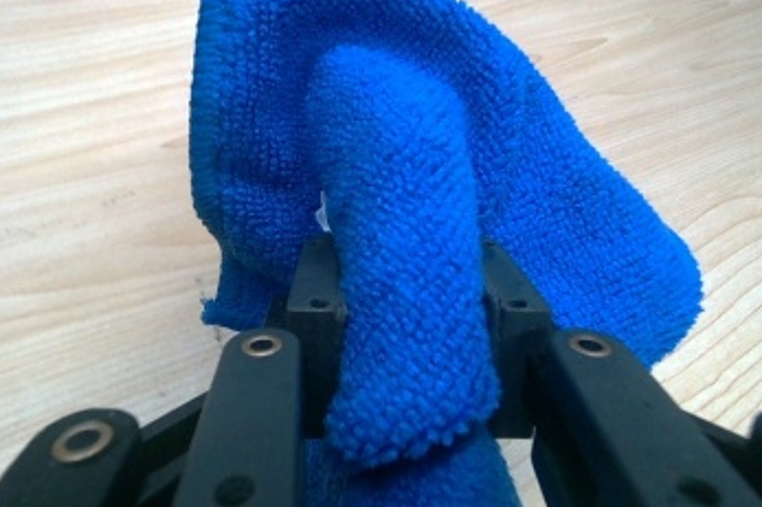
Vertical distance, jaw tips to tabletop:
7.3 cm
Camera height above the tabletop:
16.6 cm
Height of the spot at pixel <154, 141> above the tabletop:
0.0 cm
